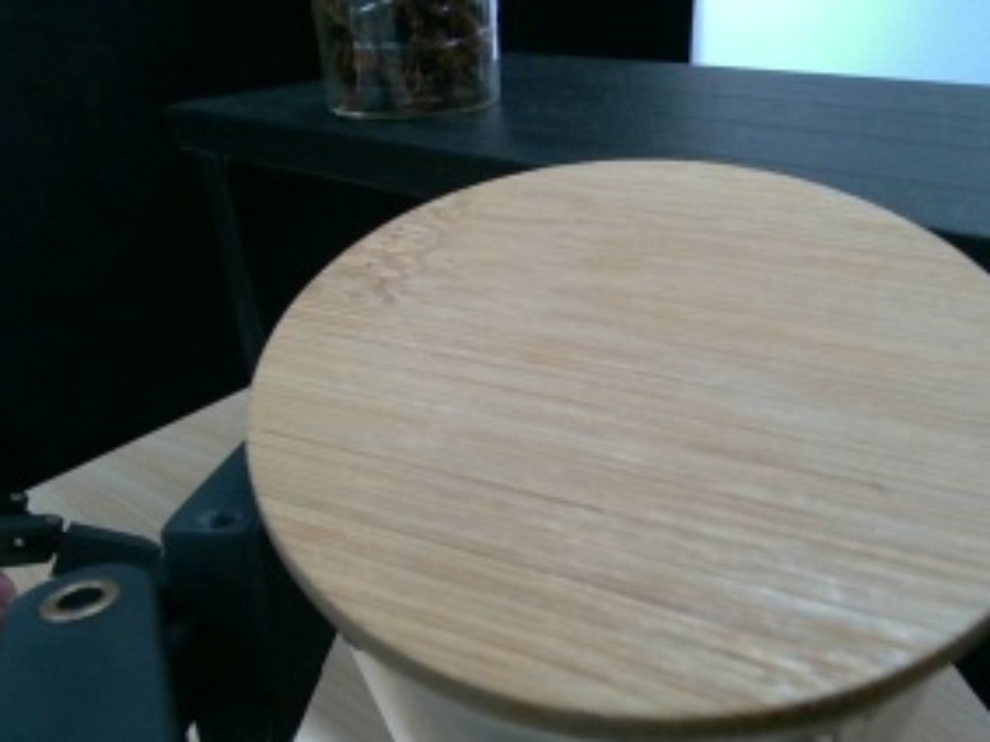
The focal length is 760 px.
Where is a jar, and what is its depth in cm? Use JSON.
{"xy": [404, 19], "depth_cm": 24.8}
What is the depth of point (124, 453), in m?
0.472
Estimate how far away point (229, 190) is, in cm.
30.4
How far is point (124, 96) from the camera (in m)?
1.087
